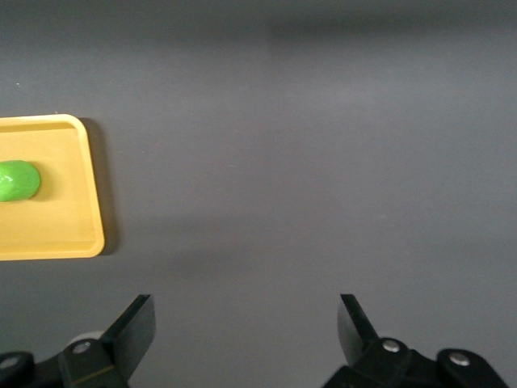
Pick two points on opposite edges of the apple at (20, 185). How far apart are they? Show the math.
Real size ≈ 7.2 cm
Endpoints: (20, 160), (20, 200)
Apparent size = 200 − 160 = 40 px
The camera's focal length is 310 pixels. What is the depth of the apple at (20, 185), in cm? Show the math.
Depth = focal length × real size ÷ apparent size = 310 × 7.2 ÷ 40 = 55.8 cm
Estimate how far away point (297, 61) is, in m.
0.534
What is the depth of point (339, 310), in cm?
14.5
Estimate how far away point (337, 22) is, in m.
0.521
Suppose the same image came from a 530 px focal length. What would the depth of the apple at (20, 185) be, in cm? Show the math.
Depth = focal length × real size ÷ apparent size = 530 × 7.2 ÷ 40 = 95.4 cm
